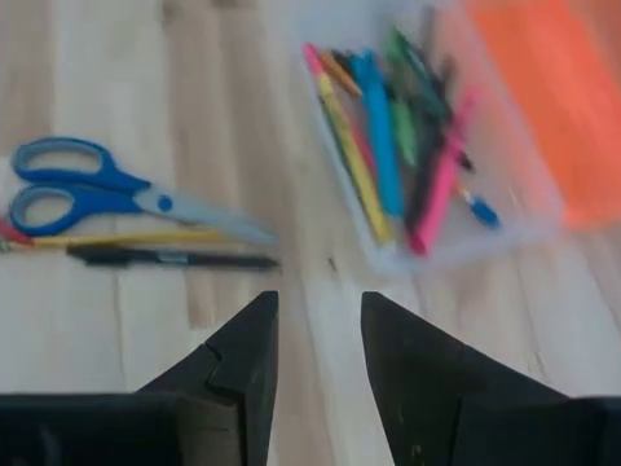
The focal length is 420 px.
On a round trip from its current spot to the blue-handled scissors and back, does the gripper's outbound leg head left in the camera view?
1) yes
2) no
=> 1
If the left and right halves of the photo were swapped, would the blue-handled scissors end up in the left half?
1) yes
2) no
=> 2
